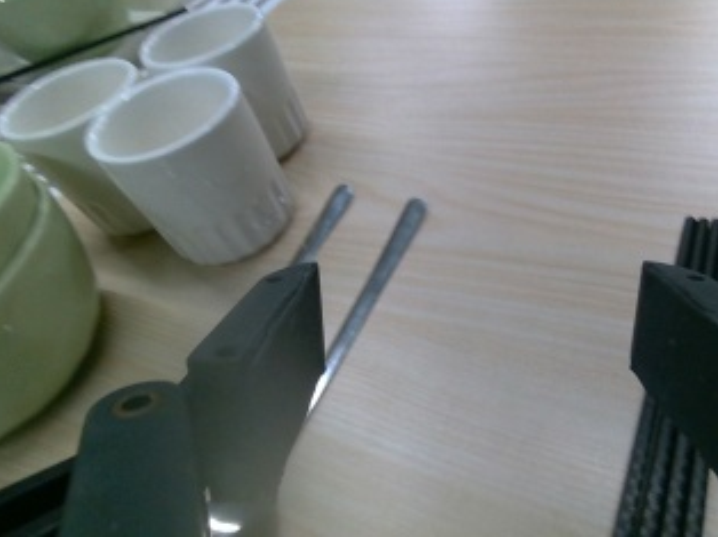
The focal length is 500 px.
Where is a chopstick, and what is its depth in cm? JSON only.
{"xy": [666, 474], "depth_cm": 14.6}
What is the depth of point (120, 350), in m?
0.21
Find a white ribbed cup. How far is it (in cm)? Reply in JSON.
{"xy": [236, 209], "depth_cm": 21.2}
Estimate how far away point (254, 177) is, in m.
0.21
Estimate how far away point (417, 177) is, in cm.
25.2
